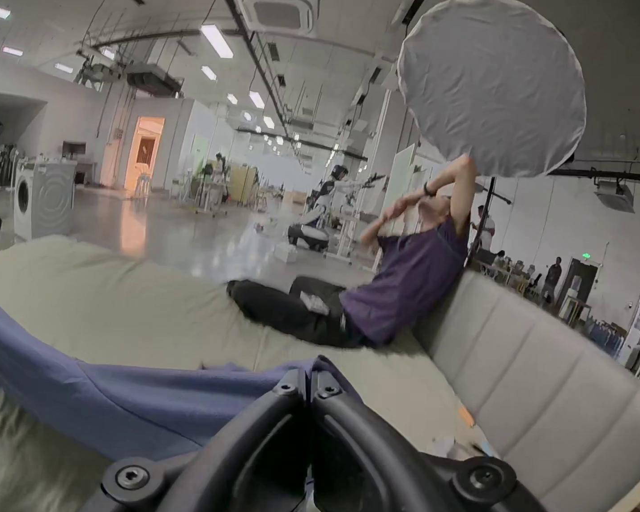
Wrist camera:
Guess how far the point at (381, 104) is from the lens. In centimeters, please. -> 606.6cm.
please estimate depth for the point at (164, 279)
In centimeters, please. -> 89.8cm.
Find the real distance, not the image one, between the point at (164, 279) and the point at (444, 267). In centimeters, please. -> 105.4cm.
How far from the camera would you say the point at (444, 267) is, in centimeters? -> 80.2cm.
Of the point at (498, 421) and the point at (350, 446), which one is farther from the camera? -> The point at (498, 421).
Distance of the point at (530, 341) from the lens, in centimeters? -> 46.1cm.
